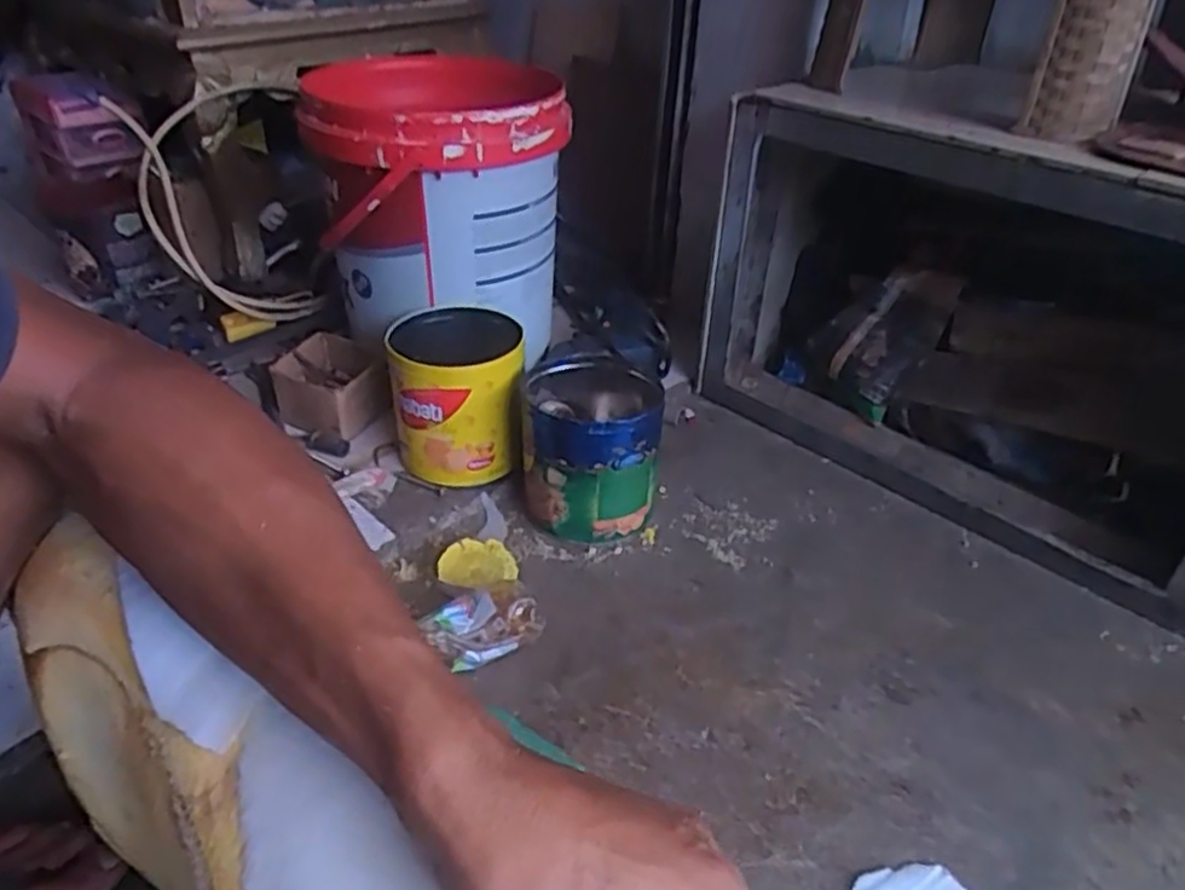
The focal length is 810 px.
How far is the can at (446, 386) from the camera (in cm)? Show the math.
Opposite edges: (454, 306), (454, 488)
Actual size: about 21.0 cm
Size in pixels = 488 - 306 = 182 px
Distance = focal length * actual size / size in pixels = 810 * 21.0 / 182 = 93.5 cm
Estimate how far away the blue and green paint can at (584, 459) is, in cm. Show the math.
Opposite edges: (592, 354), (592, 543)
Actual size: about 21.0 cm
Size in pixels = 543 - 354 = 189 px
Distance = focal length * actual size / size in pixels = 810 * 21.0 / 189 = 90.0 cm
